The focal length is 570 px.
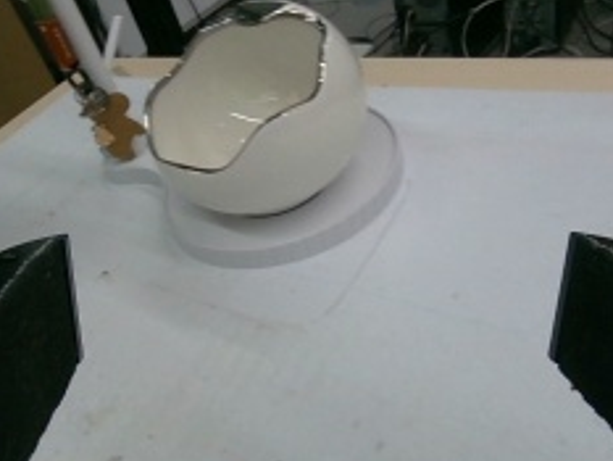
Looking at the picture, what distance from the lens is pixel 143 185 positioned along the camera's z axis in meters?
0.448

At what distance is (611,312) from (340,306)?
22.3 cm

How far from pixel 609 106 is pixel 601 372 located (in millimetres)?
336

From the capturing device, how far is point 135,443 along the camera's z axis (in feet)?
0.890

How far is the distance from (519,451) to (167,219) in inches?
10.62

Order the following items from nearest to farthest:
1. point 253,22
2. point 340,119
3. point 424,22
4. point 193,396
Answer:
point 193,396
point 340,119
point 253,22
point 424,22

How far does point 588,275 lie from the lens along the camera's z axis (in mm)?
93

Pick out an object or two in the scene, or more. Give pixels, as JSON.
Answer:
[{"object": "bowl", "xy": [256, 125]}]

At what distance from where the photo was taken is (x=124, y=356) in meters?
0.316

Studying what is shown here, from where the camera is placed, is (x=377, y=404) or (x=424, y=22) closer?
(x=377, y=404)

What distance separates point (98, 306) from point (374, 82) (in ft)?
1.013

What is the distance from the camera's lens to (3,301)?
0.237 ft

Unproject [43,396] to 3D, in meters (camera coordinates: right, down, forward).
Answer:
(-0.039, 0.025, 0.082)

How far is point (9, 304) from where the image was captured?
73mm

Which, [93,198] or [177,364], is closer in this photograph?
[177,364]

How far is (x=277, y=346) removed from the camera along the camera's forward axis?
296 mm

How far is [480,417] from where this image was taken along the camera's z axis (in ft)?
0.799

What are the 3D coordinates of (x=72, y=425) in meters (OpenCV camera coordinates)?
(-0.123, 0.102, 0.288)
